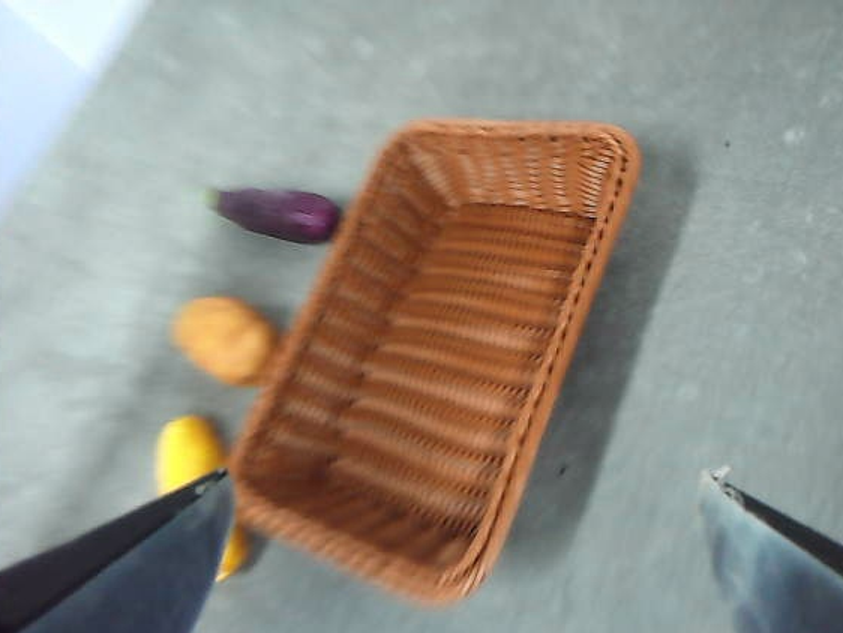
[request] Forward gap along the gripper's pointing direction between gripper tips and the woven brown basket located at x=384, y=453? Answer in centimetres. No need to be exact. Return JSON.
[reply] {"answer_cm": 28}
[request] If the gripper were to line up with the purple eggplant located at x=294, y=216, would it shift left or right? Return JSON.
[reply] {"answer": "left"}
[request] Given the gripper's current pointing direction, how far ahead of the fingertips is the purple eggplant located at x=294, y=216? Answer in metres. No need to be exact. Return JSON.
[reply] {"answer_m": 0.42}
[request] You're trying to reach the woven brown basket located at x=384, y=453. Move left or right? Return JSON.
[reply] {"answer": "left"}
